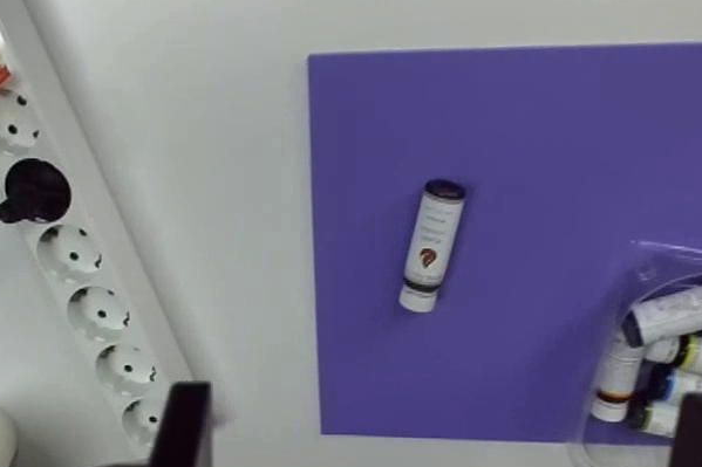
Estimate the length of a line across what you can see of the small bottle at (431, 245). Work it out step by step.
Physical size ≈ 8.3 cm
Edge pixels: (415, 312), (448, 180)
Apparent size = √((448 − 415)² + (312 − 180)²) = 136 px
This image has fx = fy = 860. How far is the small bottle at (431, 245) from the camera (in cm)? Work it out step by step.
Depth = focal length × physical size / apparent size = 860 × 8.3 / 136 = 52.5 cm
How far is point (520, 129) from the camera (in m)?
0.49
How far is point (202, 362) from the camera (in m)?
0.58
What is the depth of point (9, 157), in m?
0.50
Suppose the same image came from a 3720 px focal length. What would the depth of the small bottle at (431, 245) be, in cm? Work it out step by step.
Depth = focal length × physical size / apparent size = 3720 × 8.3 / 136 = 227.0 cm
